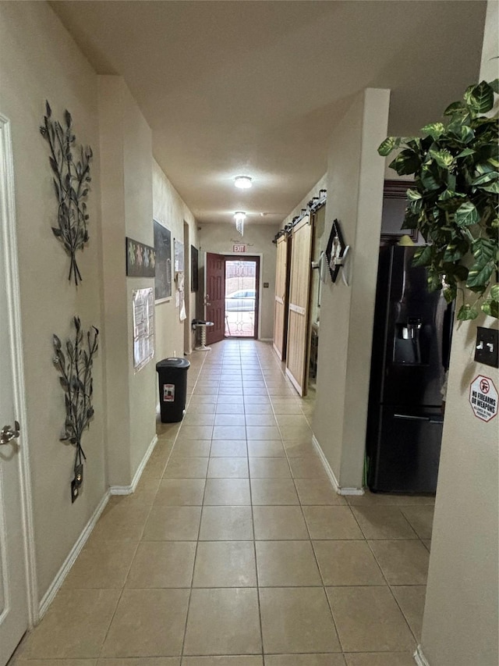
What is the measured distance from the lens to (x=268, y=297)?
26.8 feet

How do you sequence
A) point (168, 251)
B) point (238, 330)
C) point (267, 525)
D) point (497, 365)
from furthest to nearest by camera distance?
point (238, 330)
point (168, 251)
point (267, 525)
point (497, 365)

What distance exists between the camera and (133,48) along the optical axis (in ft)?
5.76

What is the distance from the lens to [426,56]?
179cm

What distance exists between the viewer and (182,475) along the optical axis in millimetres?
2602

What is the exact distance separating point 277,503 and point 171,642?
1044mm

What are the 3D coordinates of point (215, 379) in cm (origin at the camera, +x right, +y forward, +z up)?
(-49, 501, -67)

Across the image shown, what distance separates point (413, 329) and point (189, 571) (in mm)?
1894

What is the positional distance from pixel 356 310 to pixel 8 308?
1.86 m

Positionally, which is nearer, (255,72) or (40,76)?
(40,76)

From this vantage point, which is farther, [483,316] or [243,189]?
[243,189]

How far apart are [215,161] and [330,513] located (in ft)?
10.5

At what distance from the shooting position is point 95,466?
209 cm

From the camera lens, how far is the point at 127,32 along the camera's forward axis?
1651mm

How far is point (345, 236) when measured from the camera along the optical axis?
7.87ft

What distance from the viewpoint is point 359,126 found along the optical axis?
2.13m

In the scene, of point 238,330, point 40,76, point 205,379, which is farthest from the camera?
point 238,330

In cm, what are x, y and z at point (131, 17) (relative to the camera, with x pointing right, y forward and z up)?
(-53, 156, 142)

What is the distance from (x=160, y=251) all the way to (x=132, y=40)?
2124mm

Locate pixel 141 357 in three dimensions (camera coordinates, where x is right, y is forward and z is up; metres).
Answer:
(-0.80, 2.54, -0.18)

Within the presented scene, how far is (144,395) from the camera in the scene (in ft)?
8.75

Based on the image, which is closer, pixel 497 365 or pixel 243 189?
pixel 497 365

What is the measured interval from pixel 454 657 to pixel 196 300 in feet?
22.7
